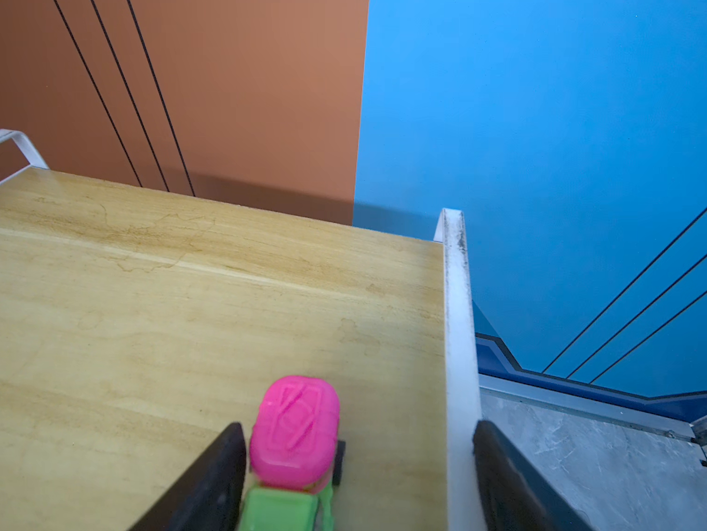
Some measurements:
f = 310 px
Depth comparison of the top board at (x=116, y=327) and the point at (x=676, y=387): the farther is the point at (x=676, y=387).
Looking through the camera, the point at (x=621, y=520) is about 15.4 inches away.
The point at (x=278, y=450) lies at roughly 3.4 inches from the camera.
Along the camera's viewing axis, the point at (x=370, y=300) is 6.4 inches out.
Comparing the point at (x=32, y=245) and the point at (x=542, y=354), the smaller distance from the camera belongs to the point at (x=32, y=245).
Relative to the camera, the point at (x=522, y=147) sits at a depth of 10.7 inches.
Going straight from the top board at (x=116, y=327) to the point at (x=542, y=354) covers 20.2 inches.
